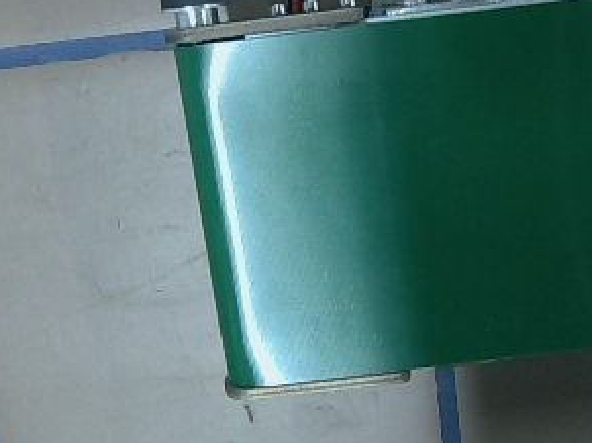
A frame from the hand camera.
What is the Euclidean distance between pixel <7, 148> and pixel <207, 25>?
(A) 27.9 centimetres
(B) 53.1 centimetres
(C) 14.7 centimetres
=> C
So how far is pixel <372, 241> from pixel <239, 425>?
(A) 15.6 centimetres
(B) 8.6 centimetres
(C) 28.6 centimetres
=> A
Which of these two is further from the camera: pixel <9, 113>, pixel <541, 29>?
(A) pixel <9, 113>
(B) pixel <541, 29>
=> A
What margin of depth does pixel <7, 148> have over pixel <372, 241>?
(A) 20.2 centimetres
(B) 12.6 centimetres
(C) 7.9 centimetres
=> C
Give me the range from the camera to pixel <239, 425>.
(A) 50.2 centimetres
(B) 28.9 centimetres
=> A
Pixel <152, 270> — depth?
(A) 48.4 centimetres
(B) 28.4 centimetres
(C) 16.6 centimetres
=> A
